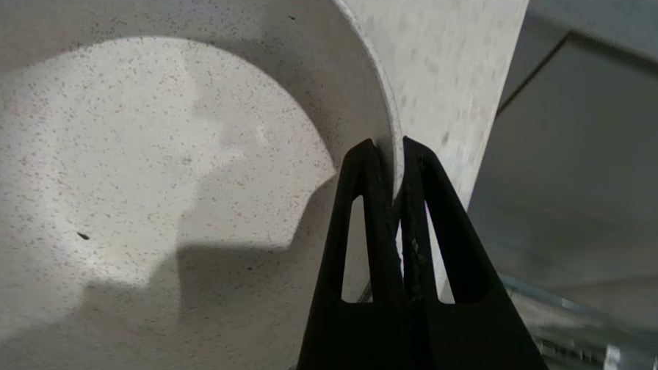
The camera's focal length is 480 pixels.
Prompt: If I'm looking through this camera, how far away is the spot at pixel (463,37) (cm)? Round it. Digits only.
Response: 17

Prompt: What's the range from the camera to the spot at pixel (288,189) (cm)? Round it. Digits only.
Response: 17

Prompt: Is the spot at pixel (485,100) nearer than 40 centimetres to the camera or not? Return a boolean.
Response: true

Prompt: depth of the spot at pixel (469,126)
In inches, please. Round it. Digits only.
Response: 6

